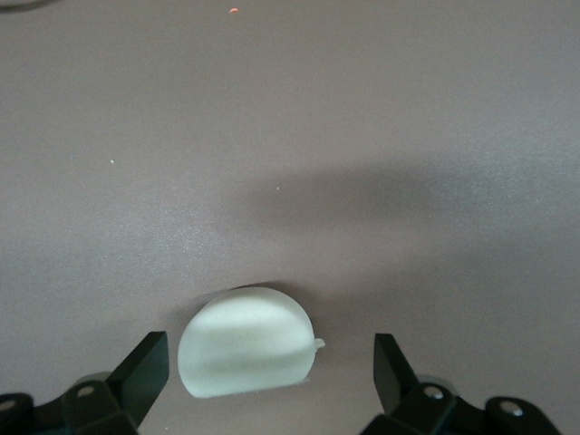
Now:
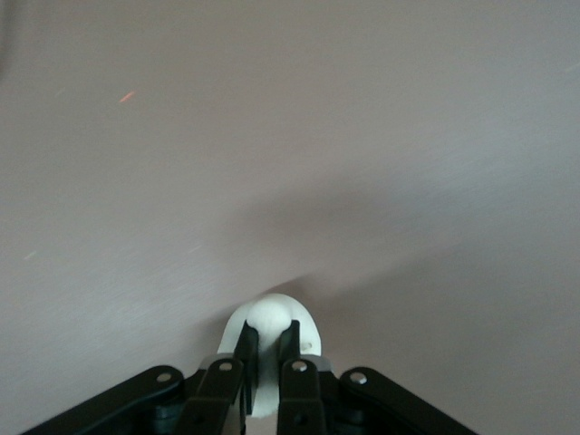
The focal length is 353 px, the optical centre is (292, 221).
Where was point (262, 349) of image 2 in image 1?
moved
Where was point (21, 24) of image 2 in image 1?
out of view
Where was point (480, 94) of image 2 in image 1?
out of view
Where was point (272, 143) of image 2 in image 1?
[376, 94]
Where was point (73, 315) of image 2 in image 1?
[144, 232]
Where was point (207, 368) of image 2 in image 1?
on the gripper
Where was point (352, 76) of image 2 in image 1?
[479, 35]
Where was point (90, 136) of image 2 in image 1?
[186, 51]
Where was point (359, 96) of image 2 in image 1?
[482, 59]
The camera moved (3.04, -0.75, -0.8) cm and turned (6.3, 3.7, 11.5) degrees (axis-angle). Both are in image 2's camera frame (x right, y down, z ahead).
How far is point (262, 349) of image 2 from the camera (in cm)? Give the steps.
Match in image 1: it moved, so can't triangulate
Estimated depth ~ 14.3 cm
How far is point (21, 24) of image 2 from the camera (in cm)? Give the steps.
Match in image 1: out of view, so can't triangulate
Estimated depth ~ 19.6 cm
